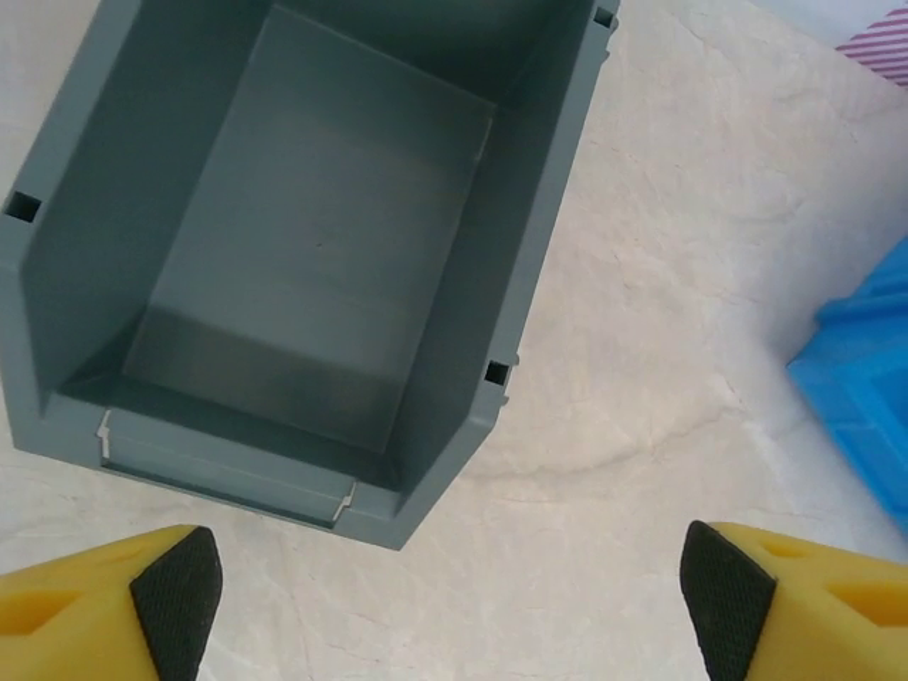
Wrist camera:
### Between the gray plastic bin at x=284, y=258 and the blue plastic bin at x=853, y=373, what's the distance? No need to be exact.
12 inches

